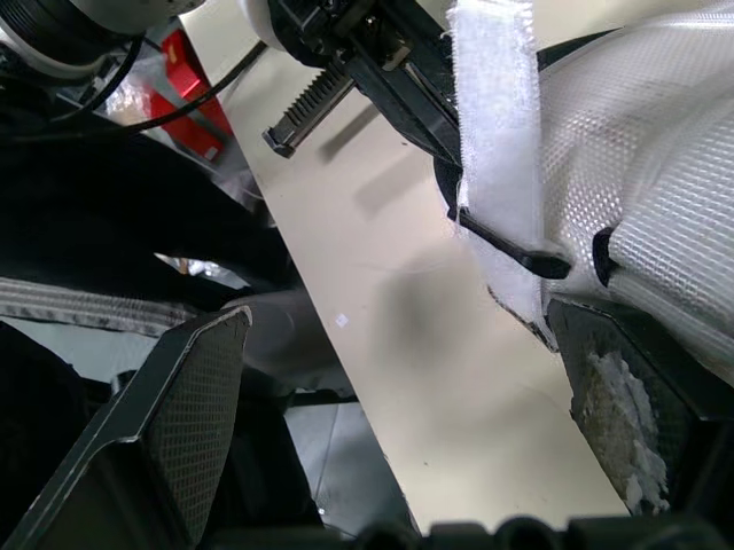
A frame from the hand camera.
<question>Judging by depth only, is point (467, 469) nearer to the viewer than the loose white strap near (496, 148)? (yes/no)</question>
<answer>No</answer>
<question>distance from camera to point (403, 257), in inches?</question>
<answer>I'd say 7.0 inches.</answer>
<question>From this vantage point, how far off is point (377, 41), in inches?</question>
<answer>I'd say 5.6 inches.</answer>
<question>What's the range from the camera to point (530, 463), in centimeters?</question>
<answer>Maybe 12.9 centimeters.</answer>
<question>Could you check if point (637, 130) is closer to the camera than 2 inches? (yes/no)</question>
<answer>No</answer>
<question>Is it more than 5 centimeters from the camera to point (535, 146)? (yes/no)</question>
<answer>Yes</answer>
